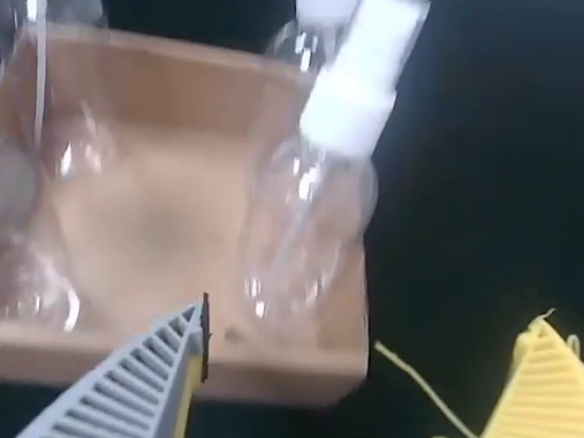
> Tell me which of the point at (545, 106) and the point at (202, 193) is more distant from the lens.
the point at (545, 106)
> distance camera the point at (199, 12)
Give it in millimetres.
363 mm
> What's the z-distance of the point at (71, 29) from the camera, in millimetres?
186 mm
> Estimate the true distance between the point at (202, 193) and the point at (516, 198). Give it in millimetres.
186 mm
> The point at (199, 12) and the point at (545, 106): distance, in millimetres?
251 mm
